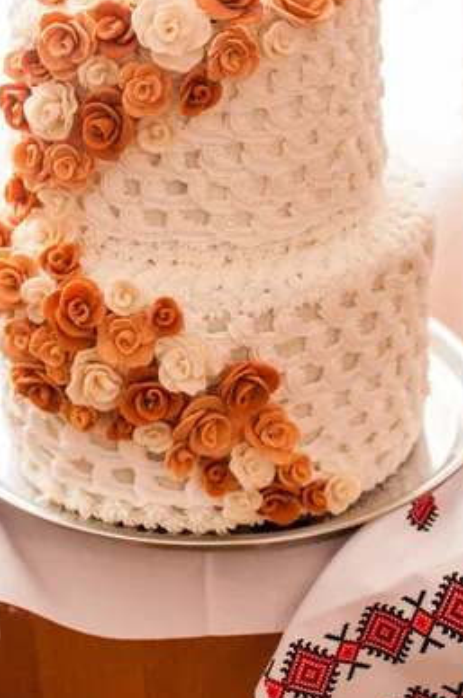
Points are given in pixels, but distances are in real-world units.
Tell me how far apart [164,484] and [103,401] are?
0.37 feet

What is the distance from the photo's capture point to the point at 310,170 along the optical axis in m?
1.06

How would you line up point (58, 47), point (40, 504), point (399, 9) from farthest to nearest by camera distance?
point (399, 9), point (40, 504), point (58, 47)

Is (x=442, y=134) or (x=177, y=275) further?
(x=442, y=134)

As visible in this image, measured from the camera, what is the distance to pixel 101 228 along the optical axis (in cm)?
108

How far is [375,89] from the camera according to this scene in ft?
3.68

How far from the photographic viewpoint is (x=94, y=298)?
3.46 feet

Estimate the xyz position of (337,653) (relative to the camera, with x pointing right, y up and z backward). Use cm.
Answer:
(10, -29, -112)

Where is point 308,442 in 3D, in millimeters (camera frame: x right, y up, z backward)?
(75, -91, -1136)

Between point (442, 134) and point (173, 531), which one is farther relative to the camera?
point (442, 134)

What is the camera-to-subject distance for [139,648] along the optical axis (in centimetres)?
122

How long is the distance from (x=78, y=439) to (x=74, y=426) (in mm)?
22

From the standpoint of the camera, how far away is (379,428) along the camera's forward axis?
118cm

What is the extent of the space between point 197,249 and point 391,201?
0.24 m

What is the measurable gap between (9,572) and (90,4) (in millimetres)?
557

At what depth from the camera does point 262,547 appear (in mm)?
1122

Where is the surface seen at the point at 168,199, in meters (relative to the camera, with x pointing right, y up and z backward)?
(-0.06, 0.14, -1.05)

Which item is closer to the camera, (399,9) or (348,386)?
(348,386)

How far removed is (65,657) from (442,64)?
0.89 metres

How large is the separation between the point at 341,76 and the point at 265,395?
301 mm

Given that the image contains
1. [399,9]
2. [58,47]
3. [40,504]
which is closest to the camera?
[58,47]

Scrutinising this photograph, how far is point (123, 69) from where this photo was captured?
1000mm

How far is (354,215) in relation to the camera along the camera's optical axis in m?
1.13
